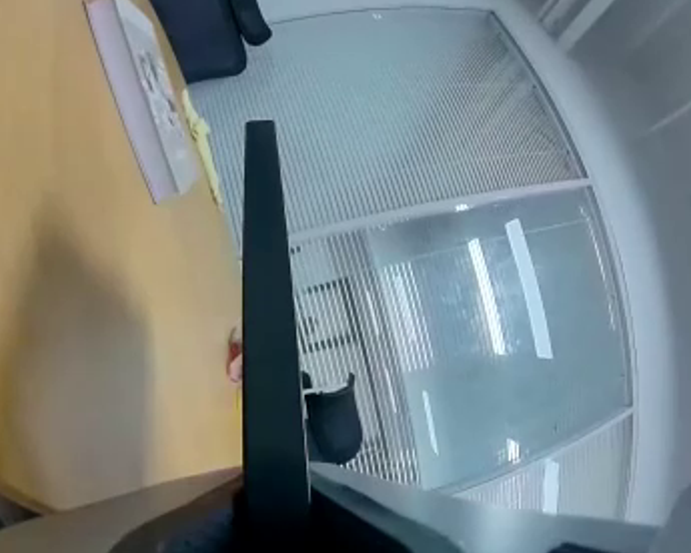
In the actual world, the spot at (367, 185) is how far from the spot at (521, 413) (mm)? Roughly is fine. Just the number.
1087
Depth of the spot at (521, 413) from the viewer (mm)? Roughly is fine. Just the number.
1124
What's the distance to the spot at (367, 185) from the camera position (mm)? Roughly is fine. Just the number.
1136
